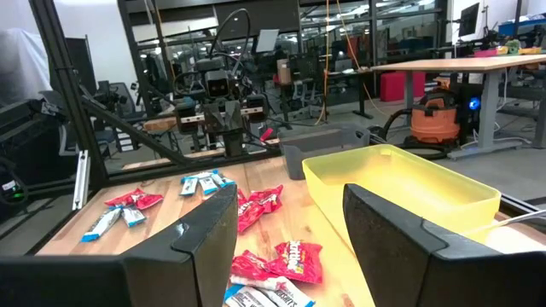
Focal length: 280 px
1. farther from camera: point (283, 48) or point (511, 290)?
point (283, 48)
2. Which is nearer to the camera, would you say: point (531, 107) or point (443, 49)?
point (531, 107)
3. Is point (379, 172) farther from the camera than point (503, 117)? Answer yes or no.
no
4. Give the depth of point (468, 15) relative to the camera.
about 3.30 meters
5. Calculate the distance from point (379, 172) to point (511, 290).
about 0.55 meters
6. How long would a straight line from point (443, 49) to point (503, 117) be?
about 1.39 meters
